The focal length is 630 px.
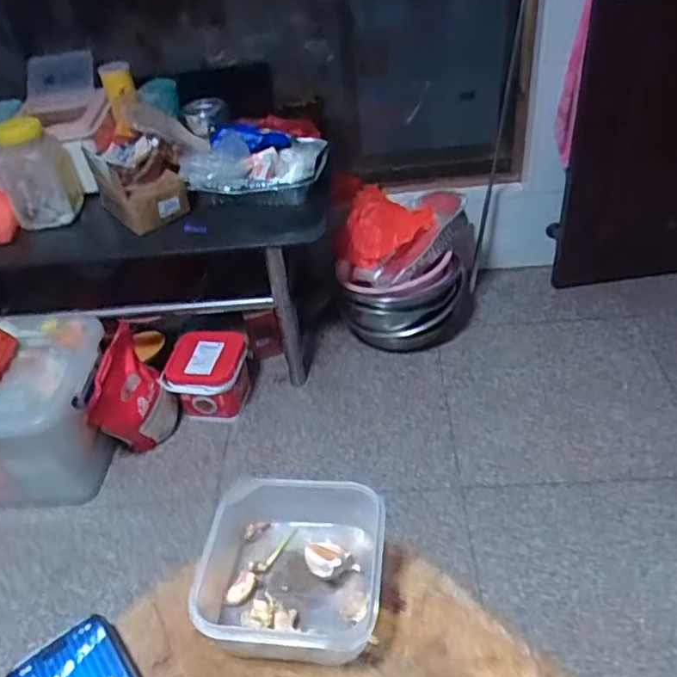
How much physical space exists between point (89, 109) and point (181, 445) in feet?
3.02

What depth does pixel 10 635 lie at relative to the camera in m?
1.33

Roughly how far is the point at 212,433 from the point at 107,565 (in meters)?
0.40

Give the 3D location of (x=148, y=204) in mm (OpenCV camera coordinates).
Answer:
(-444, -313, 1462)

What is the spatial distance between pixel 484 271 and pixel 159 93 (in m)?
1.07

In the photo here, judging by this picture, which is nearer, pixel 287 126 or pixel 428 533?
pixel 428 533

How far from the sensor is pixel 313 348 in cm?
188.8

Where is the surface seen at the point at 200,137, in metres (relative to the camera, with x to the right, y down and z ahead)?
(-0.363, -0.530, 1.652)

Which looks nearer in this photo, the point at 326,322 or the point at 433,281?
the point at 433,281

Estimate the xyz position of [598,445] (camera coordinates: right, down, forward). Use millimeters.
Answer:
(611, 251, 1477)

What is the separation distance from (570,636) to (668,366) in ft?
2.52

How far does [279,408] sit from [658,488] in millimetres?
924

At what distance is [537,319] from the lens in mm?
1786

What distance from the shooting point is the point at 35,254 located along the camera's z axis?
1.53 metres

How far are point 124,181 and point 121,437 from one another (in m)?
0.64

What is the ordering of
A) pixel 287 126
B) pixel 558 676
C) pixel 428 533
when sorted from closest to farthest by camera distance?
1. pixel 558 676
2. pixel 428 533
3. pixel 287 126

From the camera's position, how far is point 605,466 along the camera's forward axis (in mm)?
1438

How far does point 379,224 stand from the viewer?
5.555 ft

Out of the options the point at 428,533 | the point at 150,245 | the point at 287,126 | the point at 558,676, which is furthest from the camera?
the point at 287,126

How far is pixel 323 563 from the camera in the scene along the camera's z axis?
477mm

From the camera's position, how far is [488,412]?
5.298 ft

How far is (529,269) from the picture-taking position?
1930mm
